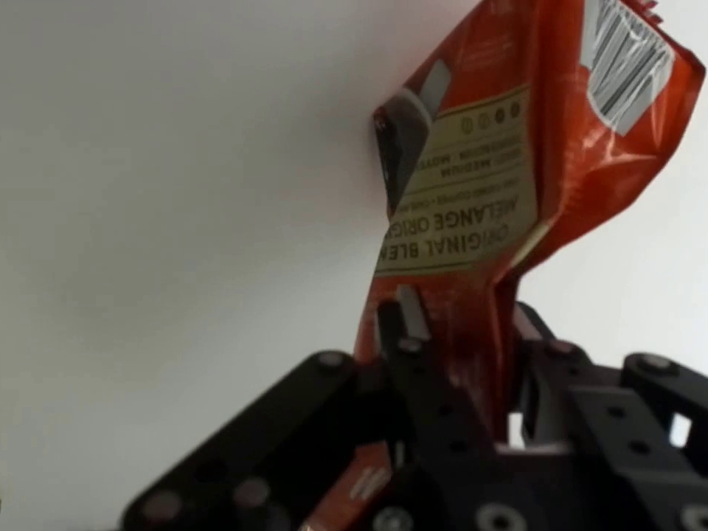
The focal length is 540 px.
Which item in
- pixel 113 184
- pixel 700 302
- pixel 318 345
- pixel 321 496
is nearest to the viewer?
pixel 321 496

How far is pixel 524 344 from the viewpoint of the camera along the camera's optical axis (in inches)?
5.32

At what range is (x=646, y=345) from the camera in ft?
1.218

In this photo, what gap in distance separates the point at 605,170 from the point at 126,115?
0.188 meters

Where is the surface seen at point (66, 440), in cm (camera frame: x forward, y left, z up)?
(32.6, 17.4, -10.6)

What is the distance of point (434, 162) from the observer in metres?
0.153

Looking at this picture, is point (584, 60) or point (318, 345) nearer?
point (584, 60)

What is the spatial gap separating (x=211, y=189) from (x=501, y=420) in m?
0.173

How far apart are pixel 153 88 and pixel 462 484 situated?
0.668ft

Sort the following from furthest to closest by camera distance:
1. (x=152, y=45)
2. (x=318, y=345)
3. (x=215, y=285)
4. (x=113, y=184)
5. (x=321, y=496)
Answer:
(x=318, y=345) → (x=215, y=285) → (x=113, y=184) → (x=152, y=45) → (x=321, y=496)

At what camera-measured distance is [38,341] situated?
283 millimetres

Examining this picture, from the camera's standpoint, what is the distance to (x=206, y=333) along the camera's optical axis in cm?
30.0

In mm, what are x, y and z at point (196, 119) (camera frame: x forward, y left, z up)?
(233, 68, 63)

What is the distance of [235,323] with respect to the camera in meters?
0.299

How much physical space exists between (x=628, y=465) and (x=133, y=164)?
0.222 meters

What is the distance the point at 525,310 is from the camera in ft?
0.497

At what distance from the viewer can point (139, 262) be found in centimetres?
26.7

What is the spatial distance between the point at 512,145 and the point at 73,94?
0.179 metres

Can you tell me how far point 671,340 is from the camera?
0.372m

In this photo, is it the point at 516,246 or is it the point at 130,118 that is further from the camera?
the point at 130,118

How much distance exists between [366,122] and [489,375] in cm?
14.8

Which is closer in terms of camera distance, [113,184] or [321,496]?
[321,496]

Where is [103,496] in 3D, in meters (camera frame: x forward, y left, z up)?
(0.360, 0.167, -0.154)
